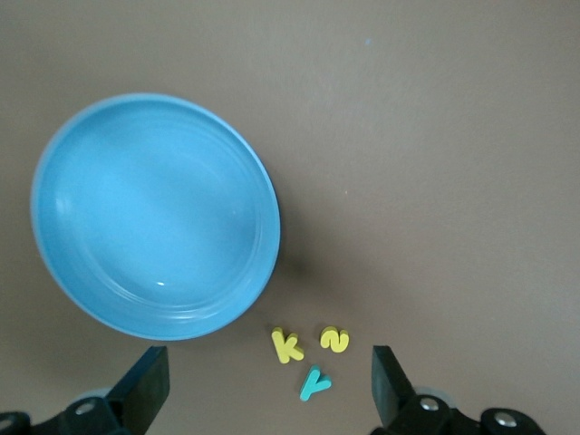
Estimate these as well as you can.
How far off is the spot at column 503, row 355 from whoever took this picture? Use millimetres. Approx. 320 mm.
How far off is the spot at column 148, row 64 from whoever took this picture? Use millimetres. Approx. 278 mm.
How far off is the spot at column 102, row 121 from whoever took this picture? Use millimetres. Approx. 272 mm.
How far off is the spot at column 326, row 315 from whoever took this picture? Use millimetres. Approx. 316 mm.
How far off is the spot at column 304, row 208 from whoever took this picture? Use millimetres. Approx. 297 mm.
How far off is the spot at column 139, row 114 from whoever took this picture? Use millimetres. Approx. 273 mm.
